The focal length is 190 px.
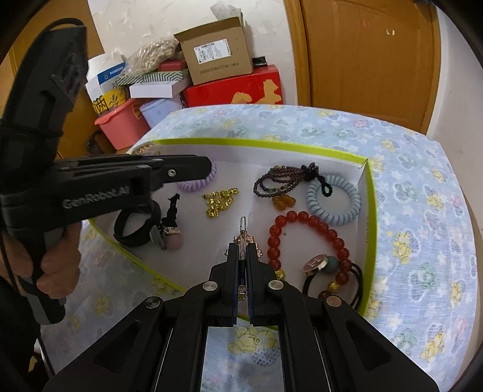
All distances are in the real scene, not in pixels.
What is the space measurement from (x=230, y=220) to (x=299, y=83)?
2.740ft

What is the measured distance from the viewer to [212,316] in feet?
0.200

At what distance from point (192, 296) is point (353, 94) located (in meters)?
0.994

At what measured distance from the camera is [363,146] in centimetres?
19.5

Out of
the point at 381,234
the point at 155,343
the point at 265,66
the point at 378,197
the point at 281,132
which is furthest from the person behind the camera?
the point at 265,66

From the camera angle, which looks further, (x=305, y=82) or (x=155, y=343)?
(x=305, y=82)

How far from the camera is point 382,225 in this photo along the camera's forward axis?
5.11 inches

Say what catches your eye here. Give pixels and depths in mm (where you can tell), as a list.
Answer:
- black band [132,228]
- thin gold hair clip [243,225]: 158 mm
- pink tub [120,126]: 647 mm
- blue coil tie [333,199]
- red bead bracelet [311,229]
- round charm [319,262]: 112 mm

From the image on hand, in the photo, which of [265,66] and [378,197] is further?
[265,66]

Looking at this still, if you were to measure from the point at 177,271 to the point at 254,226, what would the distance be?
0.077 meters

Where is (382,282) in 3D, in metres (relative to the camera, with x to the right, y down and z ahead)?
(0.109, 0.062, 0.102)

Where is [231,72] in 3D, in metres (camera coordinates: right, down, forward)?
(-0.035, -0.501, 0.584)

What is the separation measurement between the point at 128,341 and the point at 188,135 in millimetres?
304

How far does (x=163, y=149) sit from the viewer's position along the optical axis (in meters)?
0.216

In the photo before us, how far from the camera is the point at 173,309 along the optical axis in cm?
6.2

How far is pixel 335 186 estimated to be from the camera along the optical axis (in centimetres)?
16.3

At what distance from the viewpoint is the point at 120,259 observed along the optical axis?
165mm

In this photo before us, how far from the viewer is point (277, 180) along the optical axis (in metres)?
0.176
